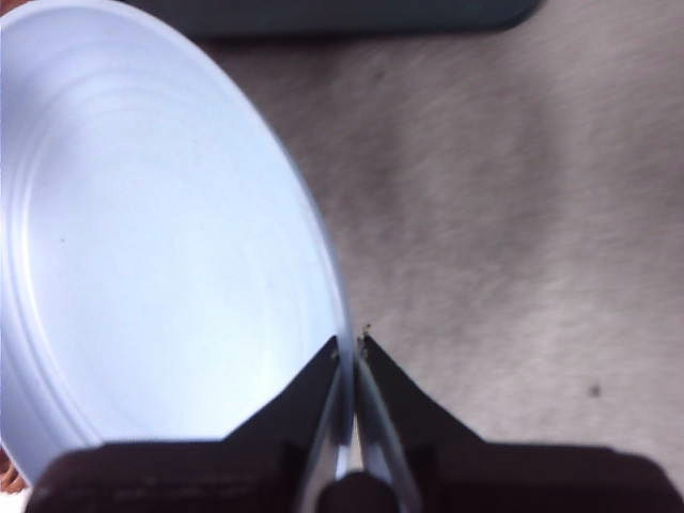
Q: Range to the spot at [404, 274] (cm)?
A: About 23cm.
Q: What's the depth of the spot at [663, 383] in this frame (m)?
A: About 0.18m.
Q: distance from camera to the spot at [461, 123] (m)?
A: About 0.22m.
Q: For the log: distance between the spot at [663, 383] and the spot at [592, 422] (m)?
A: About 0.03m.
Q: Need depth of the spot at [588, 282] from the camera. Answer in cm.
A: About 19cm.
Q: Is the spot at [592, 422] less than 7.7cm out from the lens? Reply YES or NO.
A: NO.
